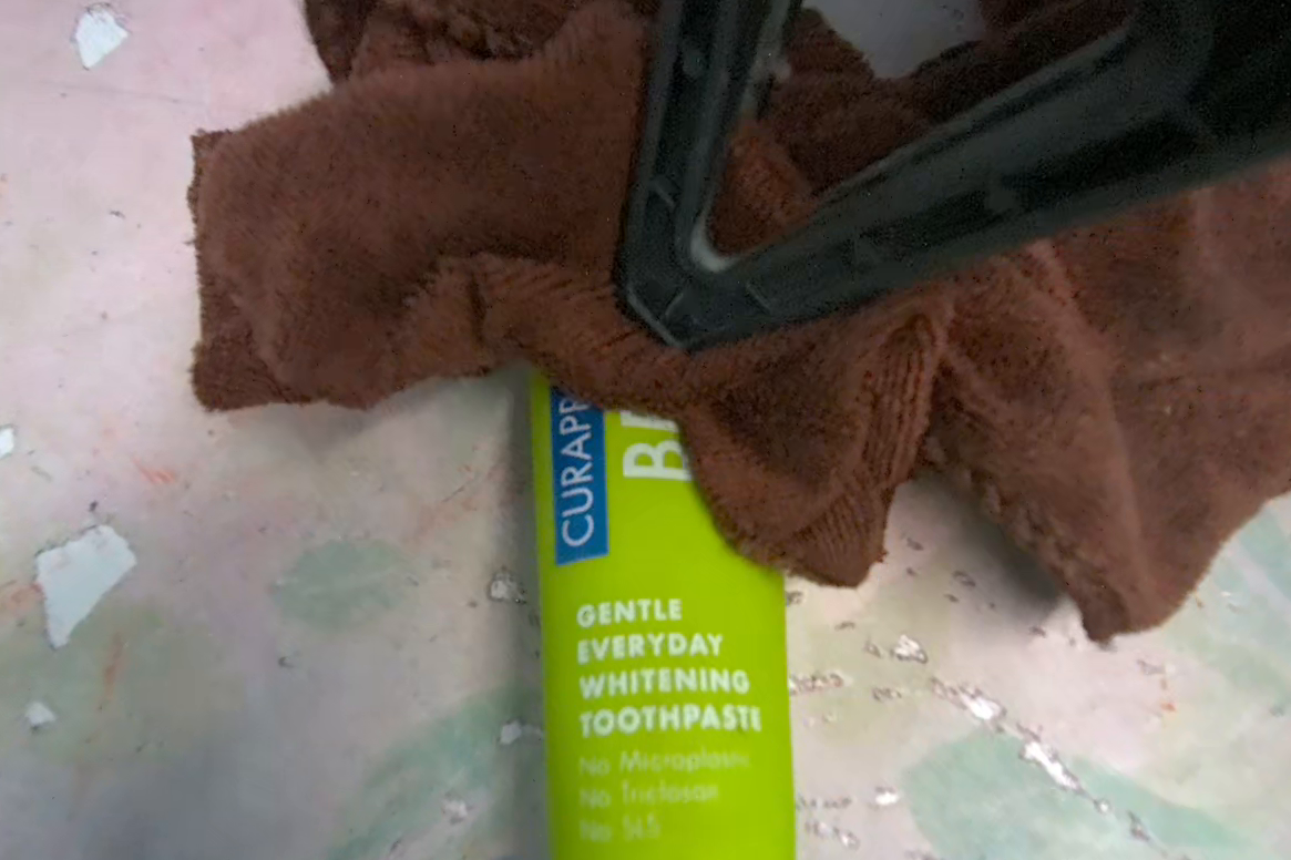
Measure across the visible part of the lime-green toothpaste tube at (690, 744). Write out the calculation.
Actual size ≈ 2.9 cm
Opposite edges: (546, 749), (789, 741)
Apparent size = √((789 − 546)² + (749 − 741)²) = 243 px
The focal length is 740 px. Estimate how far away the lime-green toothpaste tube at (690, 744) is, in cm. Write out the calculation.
Distance = focal length × actual size ÷ apparent size = 740 × 2.9 ÷ 243 = 8.8 cm
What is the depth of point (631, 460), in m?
0.091
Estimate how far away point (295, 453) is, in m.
0.115
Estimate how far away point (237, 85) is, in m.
0.130
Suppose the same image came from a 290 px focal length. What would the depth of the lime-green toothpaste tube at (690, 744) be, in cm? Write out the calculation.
Distance = focal length × actual size ÷ apparent size = 290 × 2.9 ÷ 243 = 3.5 cm
